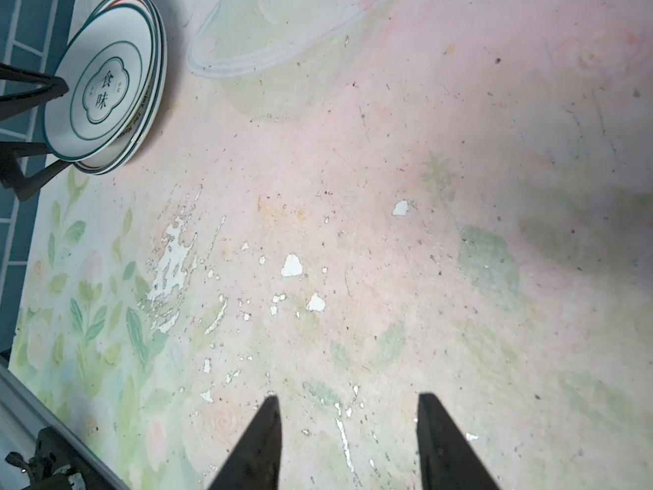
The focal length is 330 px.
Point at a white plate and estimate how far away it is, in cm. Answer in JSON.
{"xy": [110, 54], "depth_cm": 41.2}
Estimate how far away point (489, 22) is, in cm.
21.8
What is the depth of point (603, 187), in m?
0.18
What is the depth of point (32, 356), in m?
0.46
